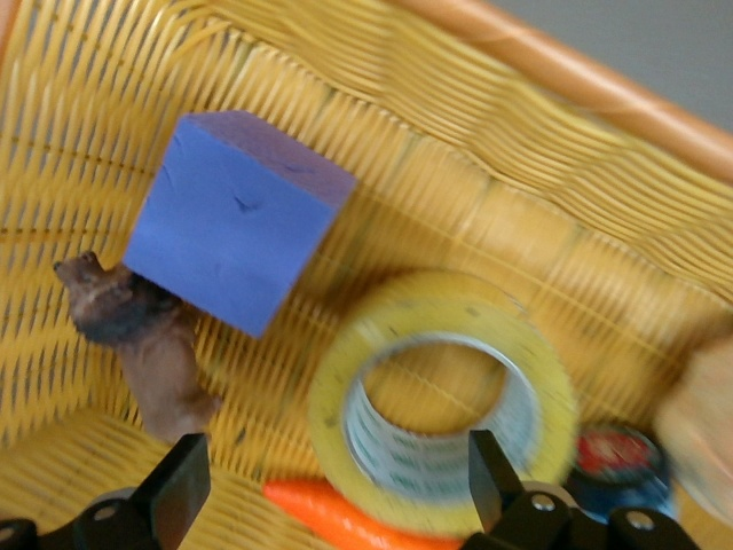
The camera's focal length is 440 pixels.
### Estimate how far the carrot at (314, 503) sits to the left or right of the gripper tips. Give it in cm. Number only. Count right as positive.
-1.8

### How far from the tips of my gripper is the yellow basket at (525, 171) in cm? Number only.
12.7

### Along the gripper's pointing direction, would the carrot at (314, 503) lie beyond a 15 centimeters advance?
no

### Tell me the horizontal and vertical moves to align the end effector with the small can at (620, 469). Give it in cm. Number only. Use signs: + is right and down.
[12.3, 2.9]

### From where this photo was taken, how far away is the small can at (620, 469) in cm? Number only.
19.5

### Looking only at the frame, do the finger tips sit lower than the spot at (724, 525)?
no

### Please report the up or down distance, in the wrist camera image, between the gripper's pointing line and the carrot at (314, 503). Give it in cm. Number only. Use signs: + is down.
7.1

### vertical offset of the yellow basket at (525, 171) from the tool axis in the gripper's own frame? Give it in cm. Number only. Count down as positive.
-10.0

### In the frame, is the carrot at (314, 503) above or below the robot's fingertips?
below

